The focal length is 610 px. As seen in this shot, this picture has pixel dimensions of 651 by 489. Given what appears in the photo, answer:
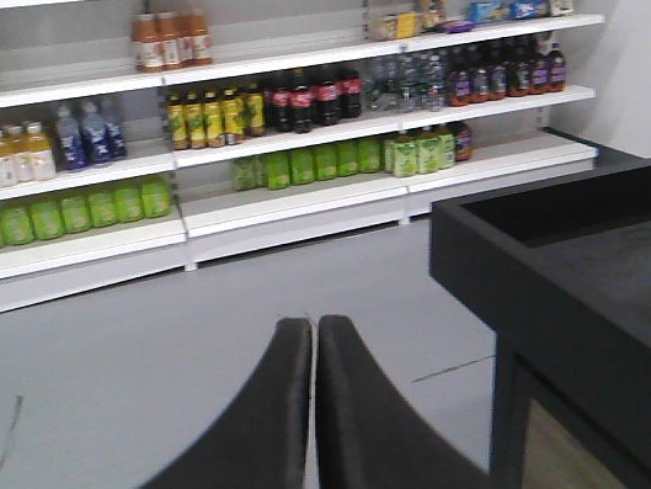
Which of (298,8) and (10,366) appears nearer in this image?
(10,366)

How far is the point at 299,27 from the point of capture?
248.7 cm

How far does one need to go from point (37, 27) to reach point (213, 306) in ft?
3.944

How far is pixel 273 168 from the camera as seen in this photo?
250.9 centimetres

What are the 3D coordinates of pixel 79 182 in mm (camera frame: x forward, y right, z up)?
(2105, -859, 215)

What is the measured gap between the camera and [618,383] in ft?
1.662

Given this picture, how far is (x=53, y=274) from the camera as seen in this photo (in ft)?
7.014

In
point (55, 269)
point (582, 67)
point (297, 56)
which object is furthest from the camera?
point (582, 67)

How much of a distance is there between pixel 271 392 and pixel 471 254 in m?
0.611

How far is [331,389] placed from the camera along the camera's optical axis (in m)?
0.094

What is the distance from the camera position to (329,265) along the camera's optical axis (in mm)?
2270

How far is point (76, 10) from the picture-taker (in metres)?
2.181

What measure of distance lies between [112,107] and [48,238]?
544mm

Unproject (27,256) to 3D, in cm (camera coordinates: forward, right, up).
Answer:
(215.4, -105.6, -4.3)

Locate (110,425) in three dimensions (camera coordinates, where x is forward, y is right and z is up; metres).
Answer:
(1.569, -0.546, -0.458)

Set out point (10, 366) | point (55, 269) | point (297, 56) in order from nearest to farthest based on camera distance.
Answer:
point (10, 366) → point (55, 269) → point (297, 56)

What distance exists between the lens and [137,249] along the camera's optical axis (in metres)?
2.205

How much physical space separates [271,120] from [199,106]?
31.1cm

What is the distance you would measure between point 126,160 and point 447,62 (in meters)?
1.376

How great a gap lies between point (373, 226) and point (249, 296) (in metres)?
0.695

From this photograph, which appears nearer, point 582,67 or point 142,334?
point 142,334

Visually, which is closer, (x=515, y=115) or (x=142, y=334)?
(x=142, y=334)

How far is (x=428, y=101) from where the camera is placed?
2531 mm
